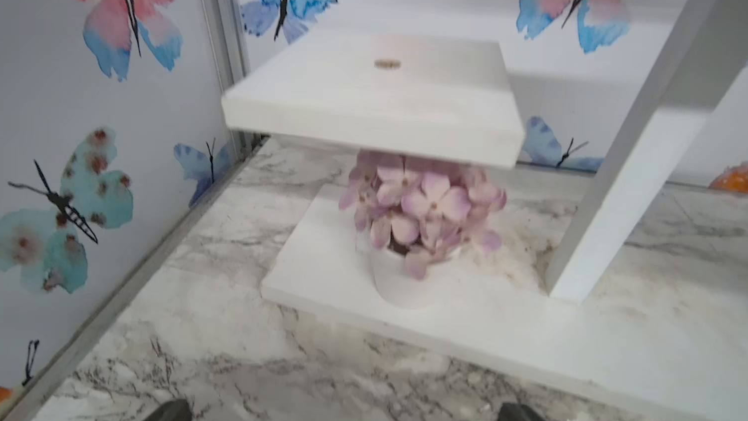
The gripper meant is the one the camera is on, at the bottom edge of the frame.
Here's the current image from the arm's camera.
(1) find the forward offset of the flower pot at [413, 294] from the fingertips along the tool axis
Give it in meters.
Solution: I'd say 0.133 meters.
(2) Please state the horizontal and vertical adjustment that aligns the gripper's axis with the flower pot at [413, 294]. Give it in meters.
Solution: Move 0.051 meters right and 0.060 meters down.
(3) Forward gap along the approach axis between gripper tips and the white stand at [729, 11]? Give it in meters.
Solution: 0.106 meters from the fingertips.
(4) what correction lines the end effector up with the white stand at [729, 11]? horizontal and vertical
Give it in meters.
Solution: I'd say 0.166 meters right and 0.101 meters up.
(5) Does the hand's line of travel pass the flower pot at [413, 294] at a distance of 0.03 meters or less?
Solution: No
